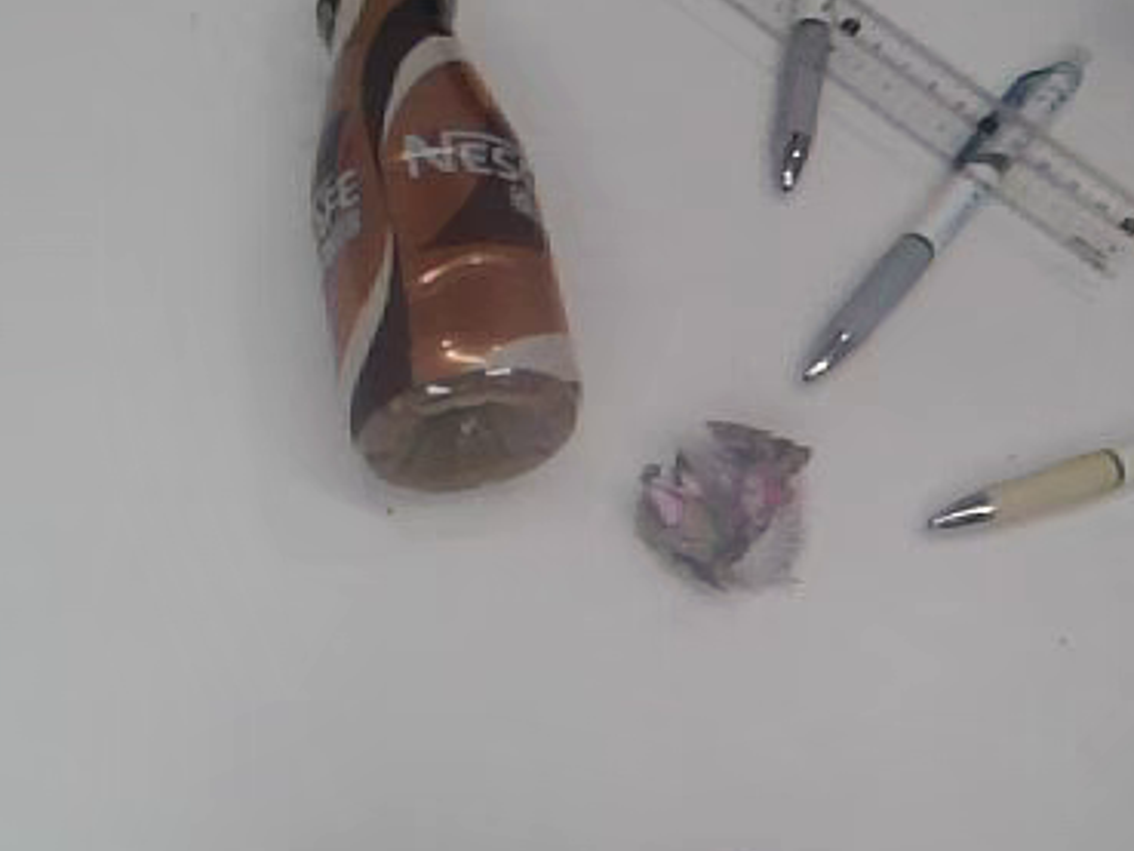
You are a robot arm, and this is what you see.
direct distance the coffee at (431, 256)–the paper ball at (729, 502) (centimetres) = 9.6
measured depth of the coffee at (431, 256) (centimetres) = 34.9
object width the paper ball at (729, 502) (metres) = 0.042
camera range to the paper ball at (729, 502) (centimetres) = 37.8
